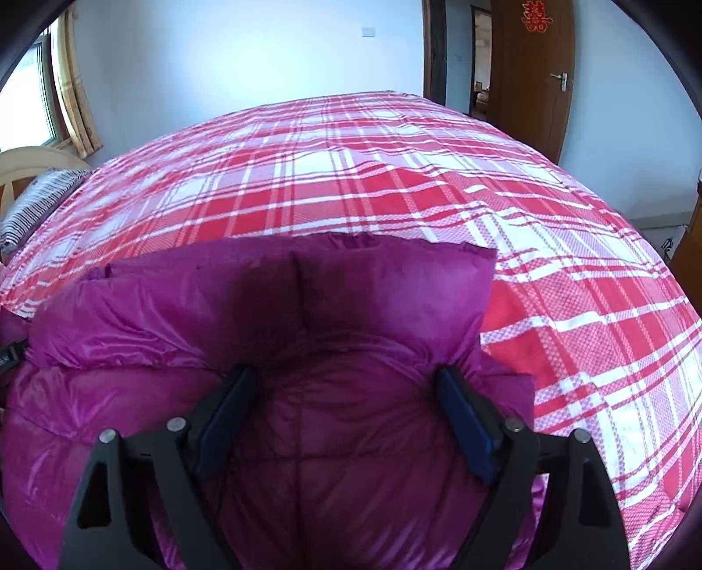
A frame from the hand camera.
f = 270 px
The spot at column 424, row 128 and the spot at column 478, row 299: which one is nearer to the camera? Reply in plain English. The spot at column 478, row 299 is closest.
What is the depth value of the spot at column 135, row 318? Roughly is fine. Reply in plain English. 10 centimeters from the camera.
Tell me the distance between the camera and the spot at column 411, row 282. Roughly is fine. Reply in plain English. Somewhere near 11 centimeters.
